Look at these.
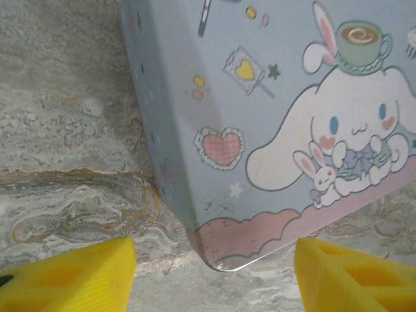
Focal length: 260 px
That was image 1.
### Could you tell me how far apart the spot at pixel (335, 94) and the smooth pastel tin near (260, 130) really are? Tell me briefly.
About 0.04 m, straight-line.

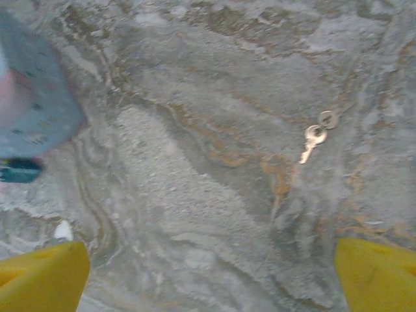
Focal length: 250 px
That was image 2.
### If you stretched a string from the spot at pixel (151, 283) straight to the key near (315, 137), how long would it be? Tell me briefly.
0.17 m

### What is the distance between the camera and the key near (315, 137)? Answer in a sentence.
The key near (315, 137) sits about 0.19 m away.

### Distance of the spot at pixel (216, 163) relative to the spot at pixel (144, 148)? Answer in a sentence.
The distance is about 0.07 m.

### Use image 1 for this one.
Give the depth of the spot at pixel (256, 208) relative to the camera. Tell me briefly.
Looks like 0.10 m.

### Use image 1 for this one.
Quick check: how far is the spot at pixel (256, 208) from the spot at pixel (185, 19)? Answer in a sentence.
The distance is about 0.07 m.

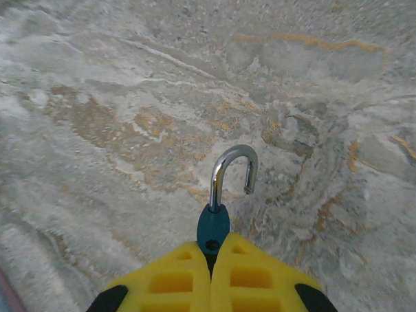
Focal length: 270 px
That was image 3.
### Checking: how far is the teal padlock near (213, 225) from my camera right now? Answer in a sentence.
I'd estimate 0.09 m.

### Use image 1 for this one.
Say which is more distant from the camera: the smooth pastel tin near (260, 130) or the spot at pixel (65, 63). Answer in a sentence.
It's the spot at pixel (65, 63).

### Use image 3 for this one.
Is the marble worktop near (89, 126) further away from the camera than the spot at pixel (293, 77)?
Yes.

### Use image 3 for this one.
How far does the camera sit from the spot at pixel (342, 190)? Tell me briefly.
About 0.12 m.

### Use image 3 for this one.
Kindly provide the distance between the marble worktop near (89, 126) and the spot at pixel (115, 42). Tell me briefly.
About 0.05 m, straight-line.

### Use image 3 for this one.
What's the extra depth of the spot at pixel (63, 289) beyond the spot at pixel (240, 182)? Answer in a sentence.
My estimate is 0.05 m.

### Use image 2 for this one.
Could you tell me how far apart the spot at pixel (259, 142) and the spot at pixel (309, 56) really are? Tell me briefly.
Around 0.08 m, point to point.

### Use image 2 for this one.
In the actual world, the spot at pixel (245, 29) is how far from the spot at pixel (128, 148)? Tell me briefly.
Looks like 0.15 m.

